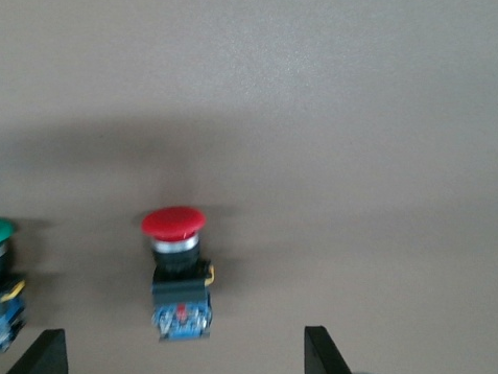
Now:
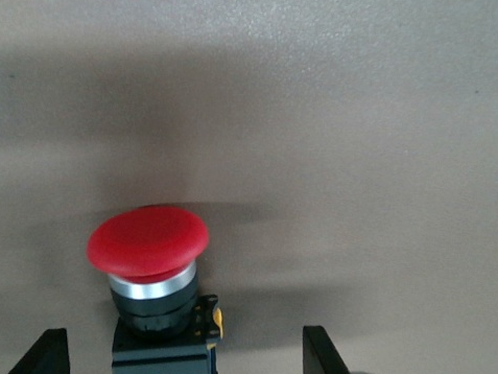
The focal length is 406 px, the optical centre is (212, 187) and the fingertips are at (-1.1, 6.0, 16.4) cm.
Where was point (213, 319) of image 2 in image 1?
[208, 270]
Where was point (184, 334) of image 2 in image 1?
[192, 274]
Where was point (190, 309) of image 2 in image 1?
[195, 261]
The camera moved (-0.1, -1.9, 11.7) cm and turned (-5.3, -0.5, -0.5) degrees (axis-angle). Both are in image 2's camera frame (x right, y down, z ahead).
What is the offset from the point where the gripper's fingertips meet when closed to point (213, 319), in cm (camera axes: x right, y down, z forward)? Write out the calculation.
Match in image 1: (208, 270)
Lens distortion: small
With the camera's turn undone = (208, 270) rotated by (5.3, 0.5, 0.5) degrees = (211, 231)
Shift in y = 231 - 319 = -88 px
Pixels from centre = 231 - 187 = 44 px
Depth = (focal length × move down - pixels from centre × move ahead) / shift = (406 × (-1.9) - 44 × 11.7) / (-88) = (-771.4 - 514.8) / (-88) = -1286.2 / (-88) = 14.6 cm
Right of the camera = (x - centre x) × depth / focal length = (213 - 212) × 14.6 / 406 = 0.0 cm
Down from the camera = (y - centre y) × depth / focal length = (319 - 187) × 14.6 / 406 = 4.7 cm
From the fingertips = (right, down, depth) - fingertips = (0.0, 4.7, 14.6) - (-1.1, 6.0, 16.4) = (1.1, -1.3, -1.8) cm
Between the fingers? maybe
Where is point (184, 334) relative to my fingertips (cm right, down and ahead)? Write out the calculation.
Match in image 1: (192, 274)
Lens distortion: small
With the camera's turn undone = (192, 274) rotated by (5.3, 0.5, 0.5) degrees = (195, 235)
Shift in y = 235 - 334 = -99 px
Pixels from centre = 235 - 187 = 48 px
Depth = (focal length × move down - pixels from centre × move ahead) / shift = (406 × (-1.9) - 48 × 11.7) / (-99) = (-771.4 - 561.6) / (-99) = -1333 / (-99) = 13.5 cm
Right of the camera = (x - centre x) × depth / focal length = (184 - 212) × 13.5 / 406 = -0.9 cm
Down from the camera = (y - centre y) × depth / focal length = (334 - 187) × 13.5 / 406 = 4.9 cm
From the fingertips = (right, down, depth) - fingertips = (-0.9, 4.9, 13.5) - (-1.1, 6.0, 16.4) = (0.2, -1.1, -2.9) cm
Between the fingers? maybe
